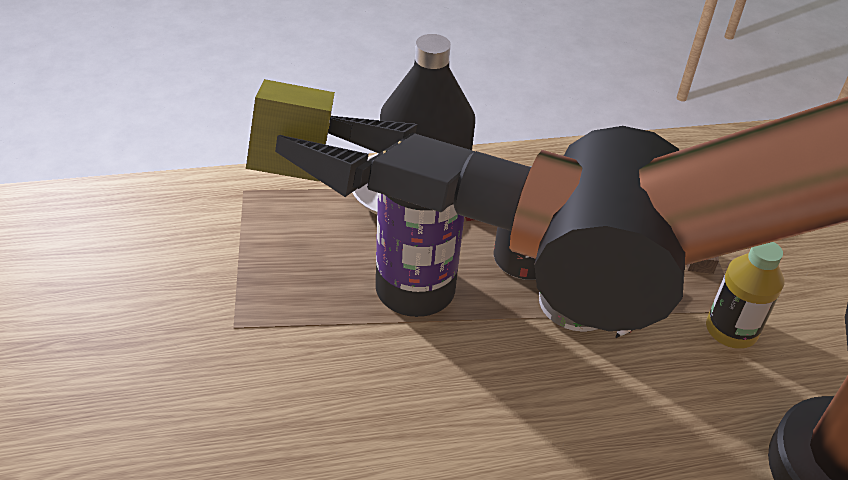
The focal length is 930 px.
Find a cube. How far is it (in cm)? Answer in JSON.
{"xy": [288, 121], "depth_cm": 72.5}
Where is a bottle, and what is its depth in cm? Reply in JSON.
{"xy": [746, 297], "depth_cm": 93.2}
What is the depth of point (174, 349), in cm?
94.4
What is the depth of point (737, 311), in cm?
94.9
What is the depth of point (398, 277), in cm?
95.4
